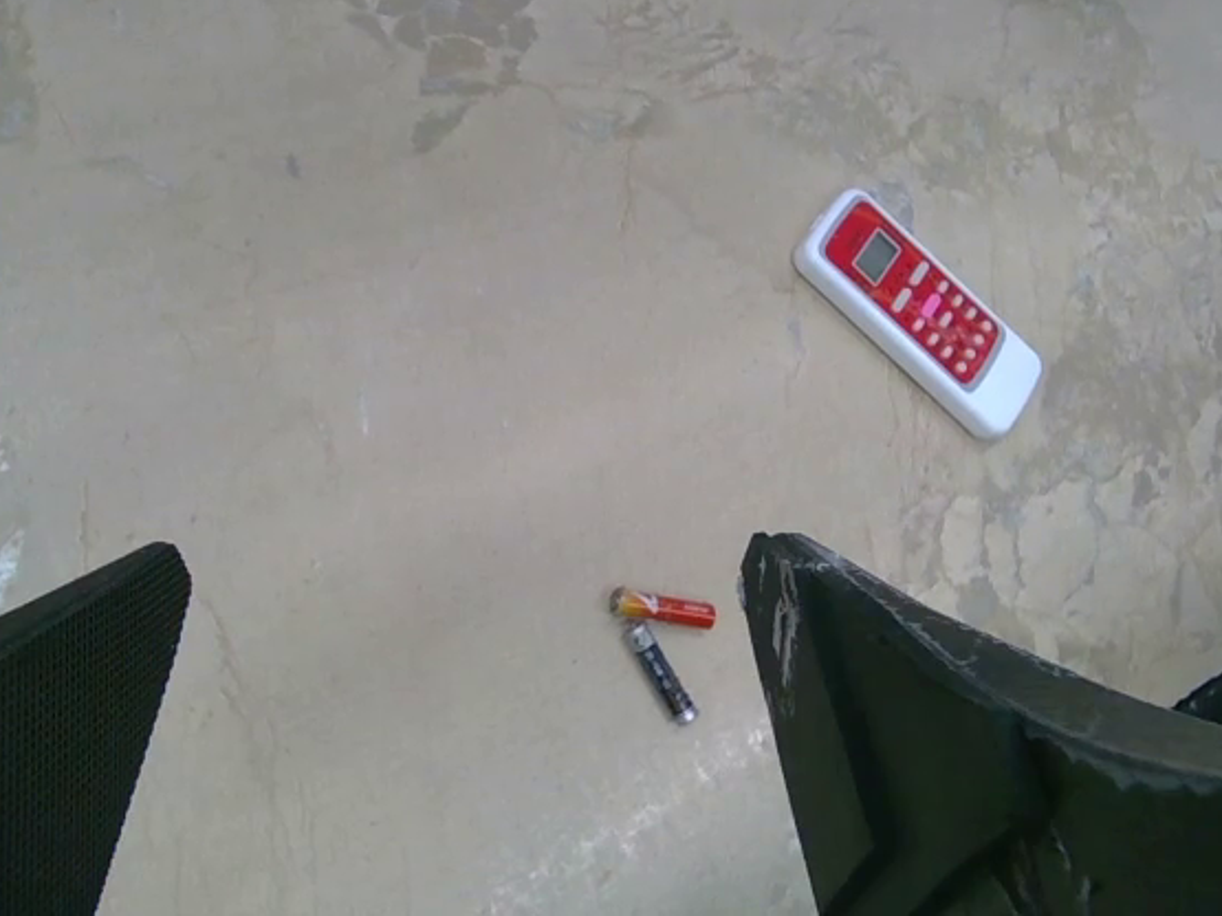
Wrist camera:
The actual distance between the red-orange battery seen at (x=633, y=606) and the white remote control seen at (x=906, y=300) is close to 200 mm.
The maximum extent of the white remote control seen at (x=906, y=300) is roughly 134 mm.
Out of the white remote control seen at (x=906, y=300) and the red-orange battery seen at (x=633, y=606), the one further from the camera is the white remote control.
